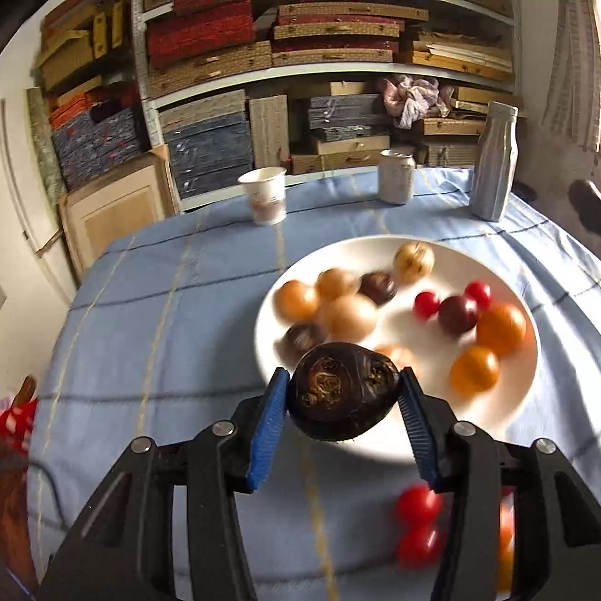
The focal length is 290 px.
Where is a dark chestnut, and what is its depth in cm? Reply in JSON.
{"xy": [342, 387], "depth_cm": 10.5}
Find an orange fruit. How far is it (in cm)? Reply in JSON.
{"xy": [502, 326], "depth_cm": 20.9}
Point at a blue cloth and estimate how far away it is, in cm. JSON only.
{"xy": [155, 351], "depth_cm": 26.1}
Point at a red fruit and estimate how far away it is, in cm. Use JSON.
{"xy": [417, 505], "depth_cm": 14.0}
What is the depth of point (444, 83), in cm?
105.1
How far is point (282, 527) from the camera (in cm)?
15.0
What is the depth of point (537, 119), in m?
1.05
